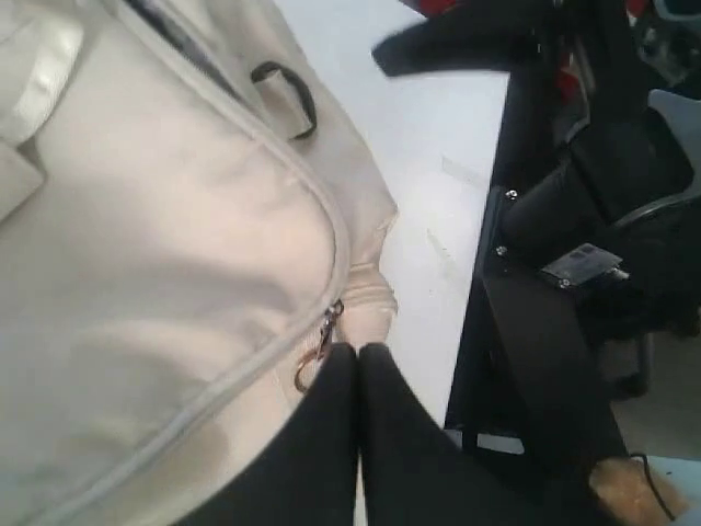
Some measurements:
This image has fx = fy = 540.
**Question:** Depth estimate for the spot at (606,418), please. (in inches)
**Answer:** 22.2 inches.

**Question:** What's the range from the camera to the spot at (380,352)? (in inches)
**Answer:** 4.3 inches.

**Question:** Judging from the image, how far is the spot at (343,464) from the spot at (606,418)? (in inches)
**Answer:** 22.9 inches.

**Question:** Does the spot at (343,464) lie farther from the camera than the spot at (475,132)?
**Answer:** No.

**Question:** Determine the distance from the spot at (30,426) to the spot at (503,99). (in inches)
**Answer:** 23.3 inches.

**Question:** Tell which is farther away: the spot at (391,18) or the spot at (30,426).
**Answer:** The spot at (391,18).

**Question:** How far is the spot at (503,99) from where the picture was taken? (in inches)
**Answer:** 26.1 inches.

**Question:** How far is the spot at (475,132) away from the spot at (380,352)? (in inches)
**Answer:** 21.5 inches.

